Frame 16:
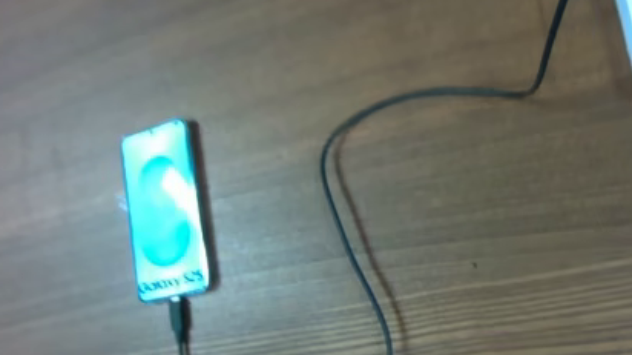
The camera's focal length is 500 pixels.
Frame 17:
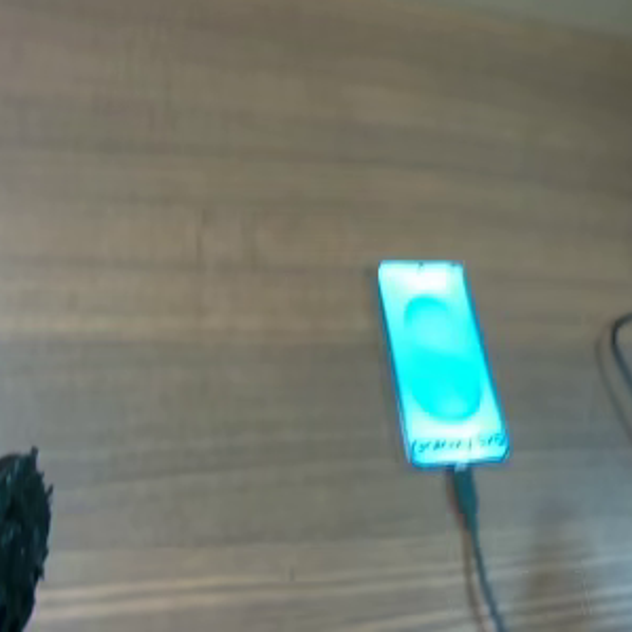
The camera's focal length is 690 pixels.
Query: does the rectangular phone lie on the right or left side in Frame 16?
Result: left
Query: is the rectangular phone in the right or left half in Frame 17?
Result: right
